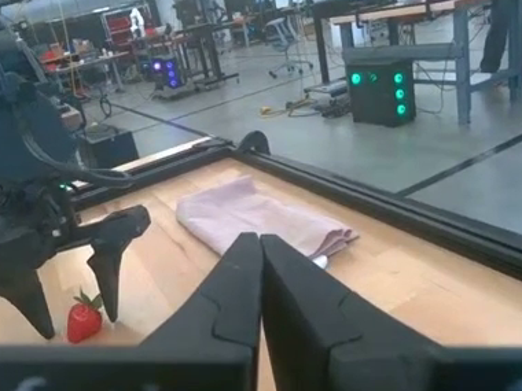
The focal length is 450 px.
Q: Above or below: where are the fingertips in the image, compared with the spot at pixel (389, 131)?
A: below
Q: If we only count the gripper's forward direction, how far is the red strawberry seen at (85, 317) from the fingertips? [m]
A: 0.244 m
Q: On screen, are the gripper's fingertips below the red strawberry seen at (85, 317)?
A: nope
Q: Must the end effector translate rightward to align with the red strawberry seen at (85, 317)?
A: nope
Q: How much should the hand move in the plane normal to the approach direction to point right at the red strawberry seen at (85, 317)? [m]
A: left: 0.134 m and down: 0.202 m
